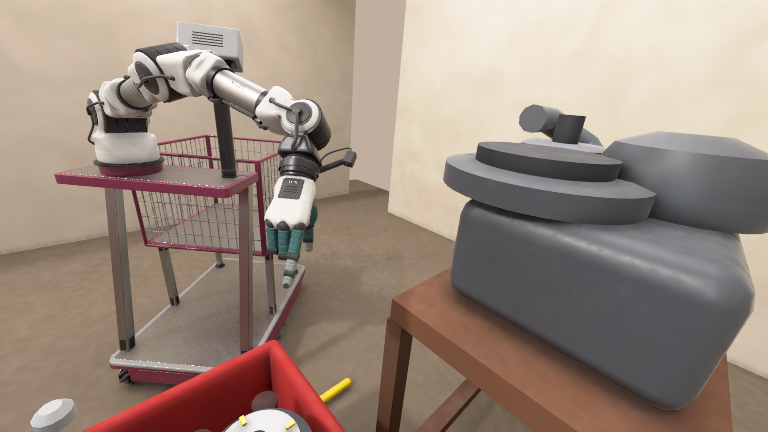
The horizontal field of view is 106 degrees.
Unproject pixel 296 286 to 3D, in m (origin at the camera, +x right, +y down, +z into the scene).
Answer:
(-0.495, 0.399, 1.660)

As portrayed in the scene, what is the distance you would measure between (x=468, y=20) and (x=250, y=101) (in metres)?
2.278

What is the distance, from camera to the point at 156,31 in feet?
6.908

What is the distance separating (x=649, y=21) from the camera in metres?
1.521

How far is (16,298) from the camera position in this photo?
1574 millimetres

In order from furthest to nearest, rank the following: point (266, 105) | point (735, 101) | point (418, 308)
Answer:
point (735, 101)
point (418, 308)
point (266, 105)

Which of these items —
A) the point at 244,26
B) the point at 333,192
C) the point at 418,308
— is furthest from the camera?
the point at 333,192

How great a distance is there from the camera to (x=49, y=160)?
1.950 meters

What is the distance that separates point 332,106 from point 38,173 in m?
2.347

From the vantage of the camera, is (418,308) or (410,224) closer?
(418,308)

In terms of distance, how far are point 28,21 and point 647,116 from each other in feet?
11.714

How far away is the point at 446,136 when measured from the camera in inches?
99.93

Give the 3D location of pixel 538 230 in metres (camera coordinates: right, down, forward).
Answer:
(0.282, 0.026, 0.536)

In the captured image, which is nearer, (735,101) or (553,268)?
(553,268)

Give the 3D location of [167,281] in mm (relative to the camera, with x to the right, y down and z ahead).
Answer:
(-993, 300, 1347)

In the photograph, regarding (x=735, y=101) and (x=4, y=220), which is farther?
(x=4, y=220)

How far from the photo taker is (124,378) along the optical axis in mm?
1137

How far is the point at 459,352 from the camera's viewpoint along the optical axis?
57.6 cm

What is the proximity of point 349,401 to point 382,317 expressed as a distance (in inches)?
20.66

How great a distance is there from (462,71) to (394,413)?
2.338 m

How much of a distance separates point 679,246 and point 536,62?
1.897 meters

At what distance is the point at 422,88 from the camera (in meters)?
2.623

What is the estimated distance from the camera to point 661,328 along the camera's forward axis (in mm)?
428
